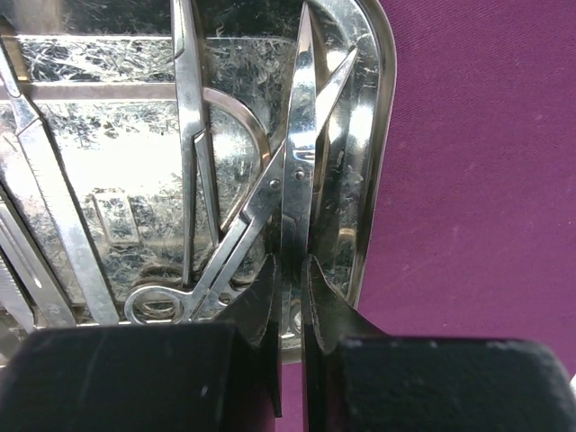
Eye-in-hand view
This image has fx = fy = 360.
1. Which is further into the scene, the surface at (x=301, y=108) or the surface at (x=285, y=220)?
The more distant is the surface at (x=285, y=220).
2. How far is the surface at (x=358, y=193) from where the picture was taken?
It's about 13.2 centimetres away.
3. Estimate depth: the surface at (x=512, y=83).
The surface at (x=512, y=83) sits about 11.6 centimetres away.
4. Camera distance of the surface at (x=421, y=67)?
11.0 centimetres from the camera.
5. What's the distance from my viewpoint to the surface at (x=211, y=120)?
I'd estimate 11.3 centimetres.
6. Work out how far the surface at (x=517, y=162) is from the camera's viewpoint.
The surface at (x=517, y=162) sits about 13.3 centimetres away.
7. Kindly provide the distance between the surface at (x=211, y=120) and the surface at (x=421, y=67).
Somewhere around 6.8 centimetres.
